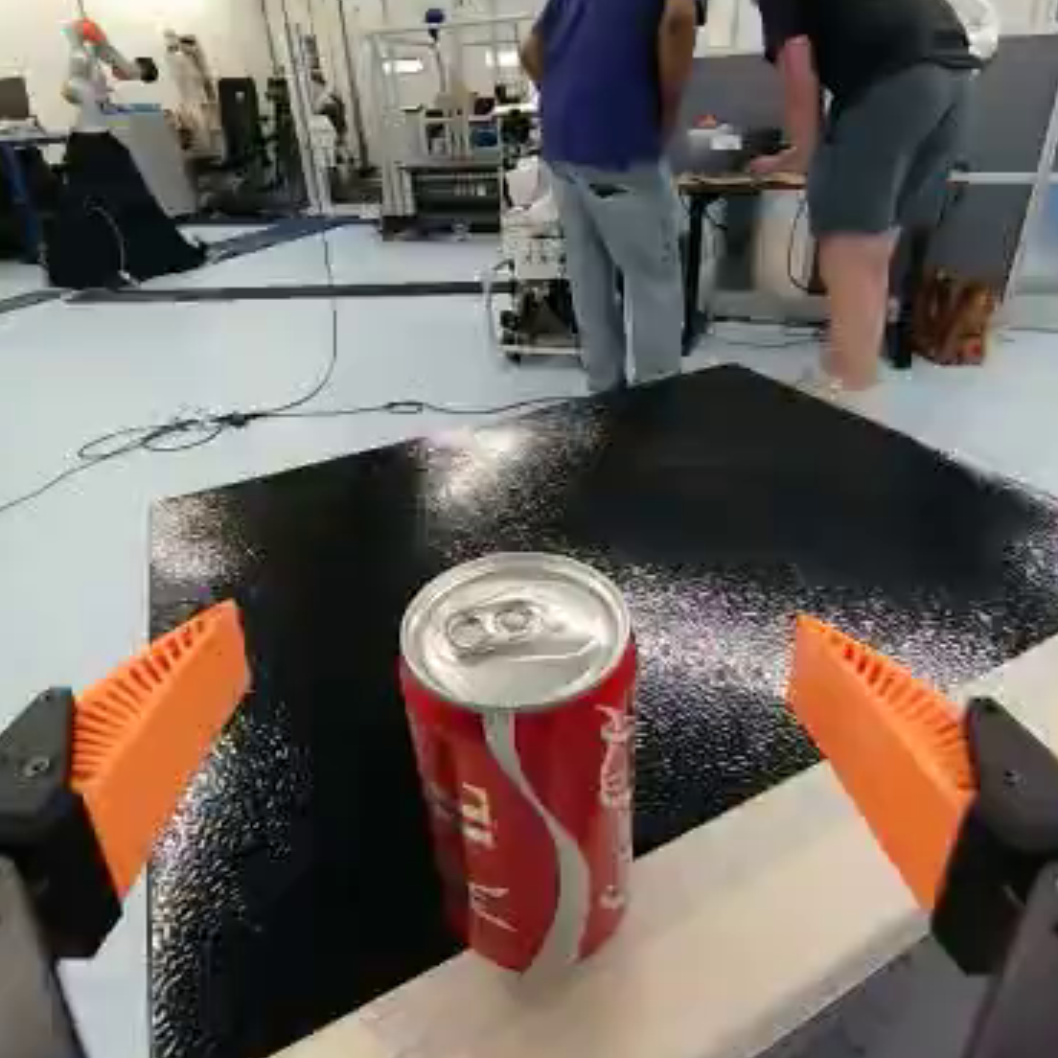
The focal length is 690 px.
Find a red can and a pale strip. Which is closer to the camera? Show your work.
Red can: at (527, 812), depth ~ 15.4 cm
Pale strip: at (731, 953), depth ~ 19.0 cm
Comparison: 15.4 < 19.0
Closer to the camera: red can
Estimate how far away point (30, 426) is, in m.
2.70
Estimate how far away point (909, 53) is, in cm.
171.8
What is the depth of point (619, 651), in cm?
15.2
